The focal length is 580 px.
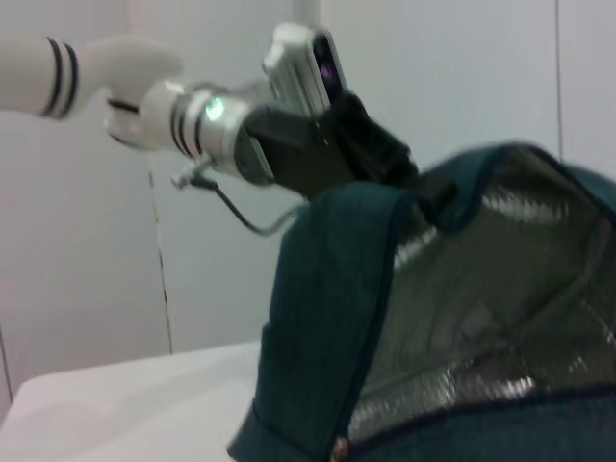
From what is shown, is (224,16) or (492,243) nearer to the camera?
(492,243)

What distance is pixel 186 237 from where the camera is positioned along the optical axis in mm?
1474

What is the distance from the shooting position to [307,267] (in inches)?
9.95

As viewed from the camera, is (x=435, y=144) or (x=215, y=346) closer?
(x=435, y=144)

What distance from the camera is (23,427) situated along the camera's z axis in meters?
0.561

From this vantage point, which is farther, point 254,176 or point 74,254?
point 74,254

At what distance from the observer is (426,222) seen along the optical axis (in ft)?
0.961

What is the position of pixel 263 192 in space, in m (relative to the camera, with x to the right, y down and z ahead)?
(-0.127, -0.098, 1.436)

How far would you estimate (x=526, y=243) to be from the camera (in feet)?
1.111

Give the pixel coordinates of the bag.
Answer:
(327, 319)

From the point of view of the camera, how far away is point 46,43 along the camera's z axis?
428 mm

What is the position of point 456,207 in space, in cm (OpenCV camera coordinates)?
(7.0, -1.3, 28.9)

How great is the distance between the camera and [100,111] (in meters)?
1.390

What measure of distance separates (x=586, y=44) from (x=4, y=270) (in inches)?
55.37

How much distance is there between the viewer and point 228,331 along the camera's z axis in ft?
5.063

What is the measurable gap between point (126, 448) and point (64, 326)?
1094 mm

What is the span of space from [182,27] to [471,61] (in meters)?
0.884

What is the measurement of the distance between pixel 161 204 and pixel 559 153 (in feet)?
3.547
